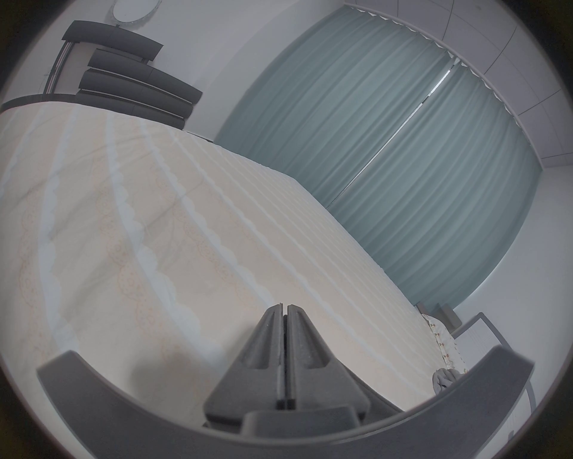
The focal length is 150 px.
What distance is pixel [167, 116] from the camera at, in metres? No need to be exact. Roughly 1.05 metres.
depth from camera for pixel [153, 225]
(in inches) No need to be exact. Roughly 5 inches.
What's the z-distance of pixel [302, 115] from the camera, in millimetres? Roughly 1301 millimetres.
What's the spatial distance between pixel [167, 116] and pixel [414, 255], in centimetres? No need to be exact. Roughly 265 centimetres.
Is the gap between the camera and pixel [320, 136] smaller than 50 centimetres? No.
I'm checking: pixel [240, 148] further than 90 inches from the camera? No.
